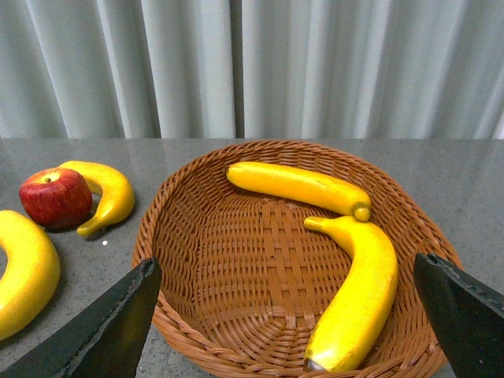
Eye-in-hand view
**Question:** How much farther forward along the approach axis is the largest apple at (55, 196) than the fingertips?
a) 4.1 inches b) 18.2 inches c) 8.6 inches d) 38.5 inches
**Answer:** c

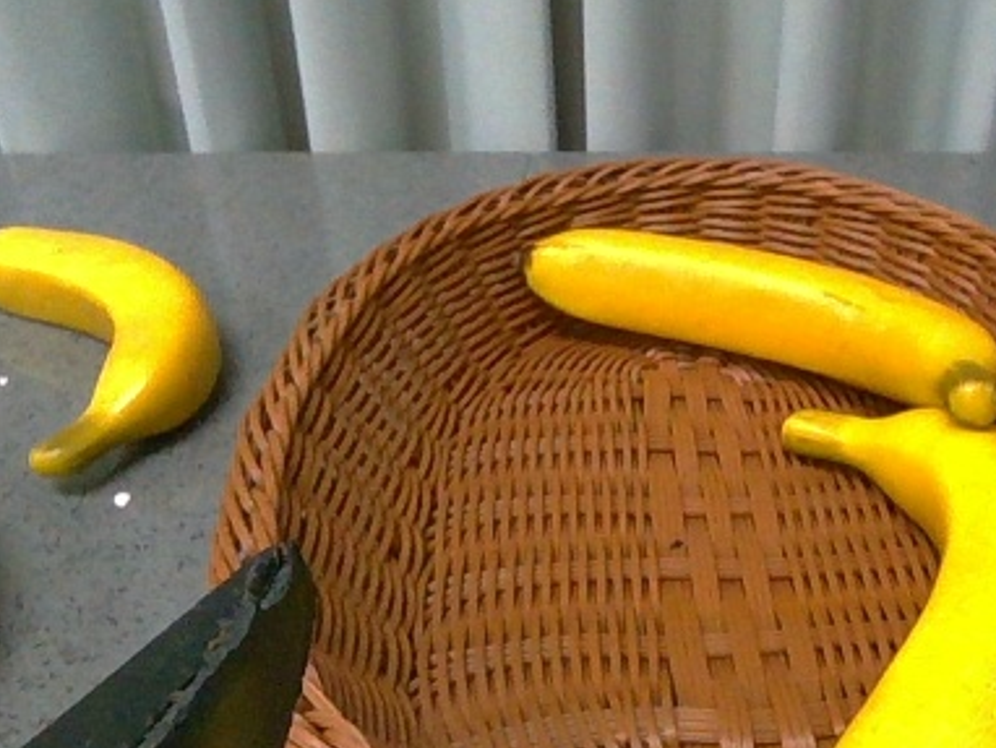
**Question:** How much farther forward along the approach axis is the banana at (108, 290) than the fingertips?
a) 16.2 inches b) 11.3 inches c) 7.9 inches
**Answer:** b

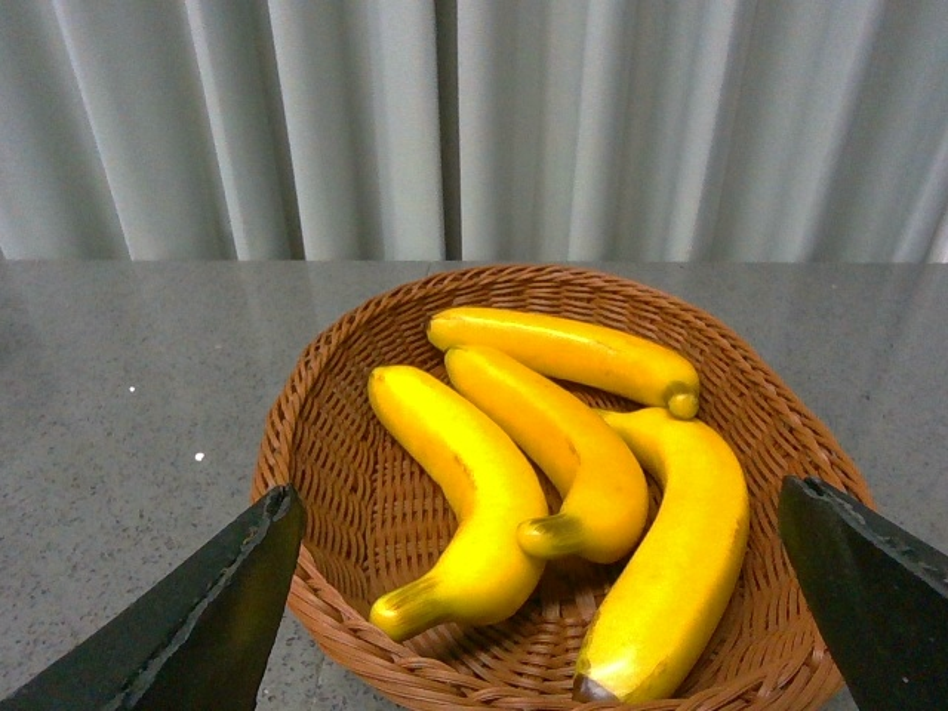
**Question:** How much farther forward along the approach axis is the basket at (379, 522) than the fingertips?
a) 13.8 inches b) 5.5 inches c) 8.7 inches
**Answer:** b

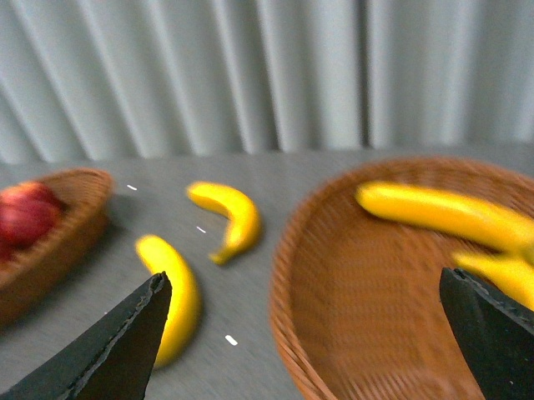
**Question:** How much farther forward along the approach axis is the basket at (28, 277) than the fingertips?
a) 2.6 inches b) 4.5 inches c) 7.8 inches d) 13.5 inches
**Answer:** c

